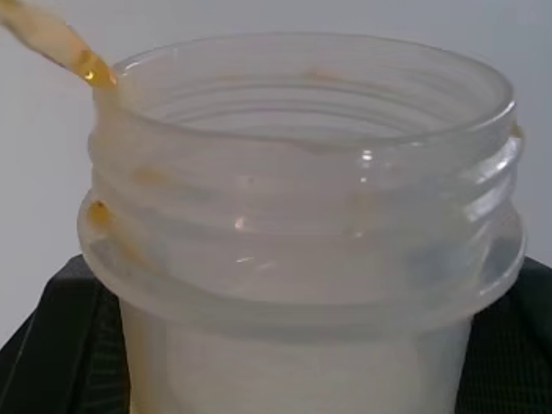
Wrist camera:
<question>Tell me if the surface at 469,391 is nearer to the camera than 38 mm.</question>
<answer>no</answer>
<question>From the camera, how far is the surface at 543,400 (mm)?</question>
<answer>70 mm</answer>
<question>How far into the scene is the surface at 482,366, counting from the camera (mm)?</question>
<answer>80 mm</answer>
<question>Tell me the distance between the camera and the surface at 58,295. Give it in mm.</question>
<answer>73 mm</answer>
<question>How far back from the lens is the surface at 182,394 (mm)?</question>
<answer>77 mm</answer>
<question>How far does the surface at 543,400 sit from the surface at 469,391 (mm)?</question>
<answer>14 mm</answer>
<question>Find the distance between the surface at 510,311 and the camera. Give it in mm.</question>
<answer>77 mm</answer>
